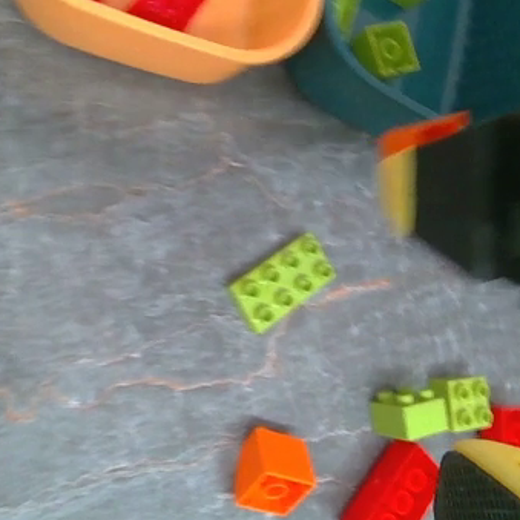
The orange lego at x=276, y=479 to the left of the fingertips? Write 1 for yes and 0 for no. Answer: 0
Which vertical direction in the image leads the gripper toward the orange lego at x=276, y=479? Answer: down
